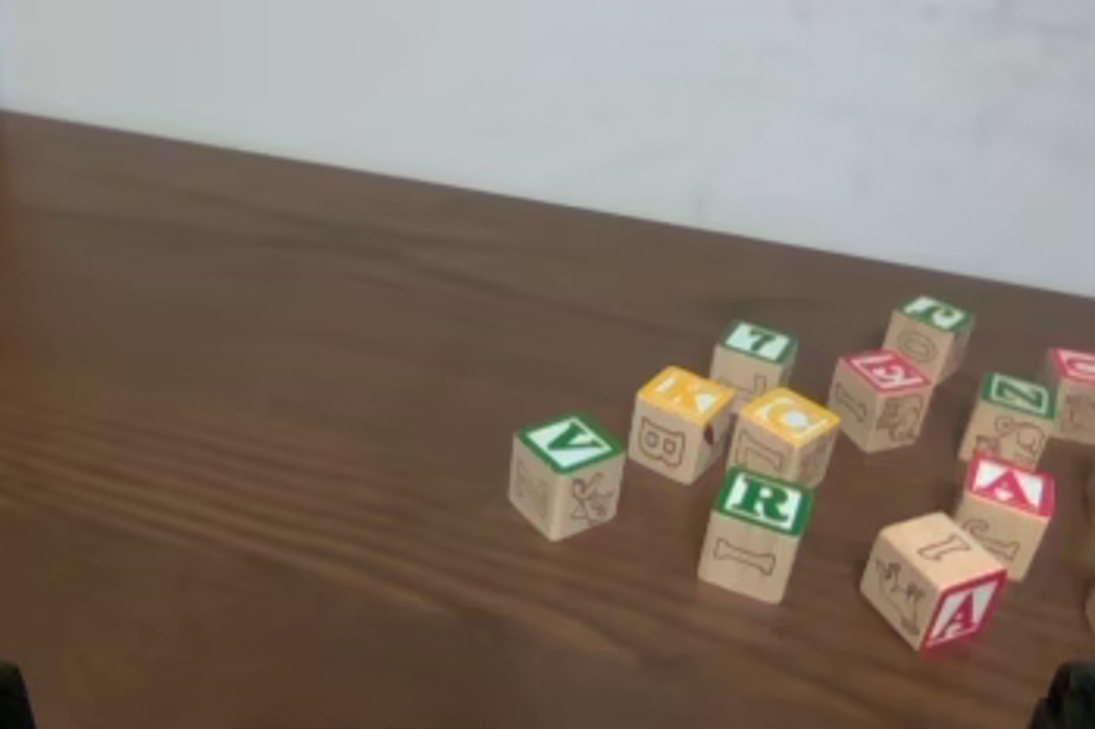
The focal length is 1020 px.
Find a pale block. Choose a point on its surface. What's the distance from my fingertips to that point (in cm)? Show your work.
Where the fingertips would meet: pixel (516, 720), depth ≈ 9.5 cm
Pale block: pixel (564, 489), depth ≈ 35.5 cm
Ahead = object depth - fingertip depth = 35.5 - 9.5 = 26.0 cm
Right of the fingertips ≈ 1.4 cm
Down from the fingertips ≈ 1.1 cm
Straight-line distance = sqrt(ahead^2 + right^2 + down^2) = sqrt(26.0^2 + 1.4^2 + 1.1^2) = 26.1 cm
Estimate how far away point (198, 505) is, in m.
0.367
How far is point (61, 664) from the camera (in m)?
0.301
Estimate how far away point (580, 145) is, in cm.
61.9
